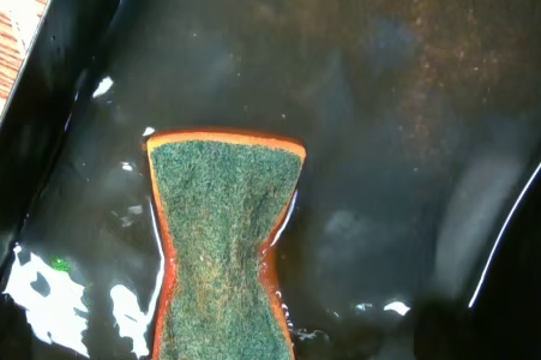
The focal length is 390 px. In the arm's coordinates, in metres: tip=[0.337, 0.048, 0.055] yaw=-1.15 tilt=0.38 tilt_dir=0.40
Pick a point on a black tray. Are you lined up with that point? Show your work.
Black tray: at (422, 71)
Spot straight below the gripper: (220, 258)
Error right in the picture ≈ 0.080 m
Error up in the picture ≈ 0.075 m
Picture right, in the arm's axes = (cos(yaw), sin(yaw)) = (cos(-1.15), sin(-1.15)) = (0.408, -0.913)
Picture up, in the arm's axes = (-sin(yaw), cos(yaw)) = (0.913, 0.408)
Move = error right · picture right + error up · picture up = 0.080 · (0.408, -0.913) + 0.075 · (0.913, 0.408) = (0.101, -0.042) m
Goal = tip + move = (0.337, 0.048) + (0.101, -0.042) = (0.438, 0.006) m
Length of the move = √(0.101² + (-0.042)²) = 0.109 m
Lined up (within 0.02 m)? 0.109 ≥ 0.02, so no
